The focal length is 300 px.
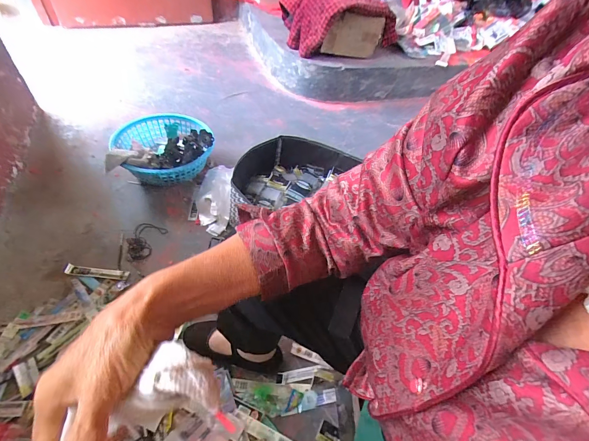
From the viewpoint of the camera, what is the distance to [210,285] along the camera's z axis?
0.261m

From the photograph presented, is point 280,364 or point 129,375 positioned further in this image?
point 280,364

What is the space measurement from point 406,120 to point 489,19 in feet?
4.077

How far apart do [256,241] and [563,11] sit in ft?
0.818

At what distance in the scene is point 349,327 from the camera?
1.216ft

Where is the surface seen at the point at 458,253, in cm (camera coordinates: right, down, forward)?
(9.9, 2.0, 18.2)

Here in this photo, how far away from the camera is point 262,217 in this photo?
1.006 feet

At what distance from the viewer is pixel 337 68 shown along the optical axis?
144.2cm

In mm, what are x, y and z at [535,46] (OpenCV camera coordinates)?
(121, -87, 150)

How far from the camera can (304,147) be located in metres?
0.981

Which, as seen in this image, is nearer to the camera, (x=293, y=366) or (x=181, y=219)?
(x=293, y=366)

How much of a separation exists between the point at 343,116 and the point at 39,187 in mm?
1246

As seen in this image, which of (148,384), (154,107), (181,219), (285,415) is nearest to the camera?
(148,384)

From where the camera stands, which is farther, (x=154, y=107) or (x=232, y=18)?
(x=232, y=18)

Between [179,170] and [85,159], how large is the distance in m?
0.405

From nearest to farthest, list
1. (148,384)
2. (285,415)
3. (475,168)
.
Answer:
(475,168)
(148,384)
(285,415)

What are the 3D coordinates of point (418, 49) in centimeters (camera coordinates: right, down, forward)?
(70.9, -97.7, 172.0)

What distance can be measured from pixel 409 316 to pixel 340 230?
4.02 inches

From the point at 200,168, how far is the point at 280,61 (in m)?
0.854

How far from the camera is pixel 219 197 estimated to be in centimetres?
95.2

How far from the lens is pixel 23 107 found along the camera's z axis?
3.570 feet

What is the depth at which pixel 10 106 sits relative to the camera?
1.024 m

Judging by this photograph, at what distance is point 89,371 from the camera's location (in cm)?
19.5
